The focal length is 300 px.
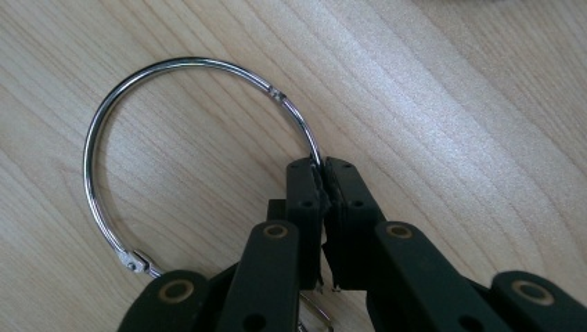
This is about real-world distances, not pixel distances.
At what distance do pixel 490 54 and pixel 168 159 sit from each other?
120 mm

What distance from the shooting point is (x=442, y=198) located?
10.9cm

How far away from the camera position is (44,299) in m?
0.123

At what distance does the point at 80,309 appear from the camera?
0.123 metres

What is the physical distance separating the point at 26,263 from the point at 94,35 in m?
0.095

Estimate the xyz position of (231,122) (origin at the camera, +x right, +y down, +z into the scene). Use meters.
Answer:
(-0.022, -0.016, 0.109)

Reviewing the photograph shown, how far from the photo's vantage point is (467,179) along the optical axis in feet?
0.354

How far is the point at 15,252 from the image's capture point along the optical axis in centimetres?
12.0

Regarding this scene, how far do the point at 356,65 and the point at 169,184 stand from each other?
0.266 feet

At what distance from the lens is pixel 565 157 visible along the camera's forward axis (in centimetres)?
10.5

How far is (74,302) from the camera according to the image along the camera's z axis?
12.2 cm

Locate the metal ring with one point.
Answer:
(93, 147)

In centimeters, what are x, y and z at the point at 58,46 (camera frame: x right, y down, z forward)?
(-8.5, -4.3, 10.8)

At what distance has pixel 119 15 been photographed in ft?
0.346

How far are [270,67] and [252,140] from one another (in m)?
0.027
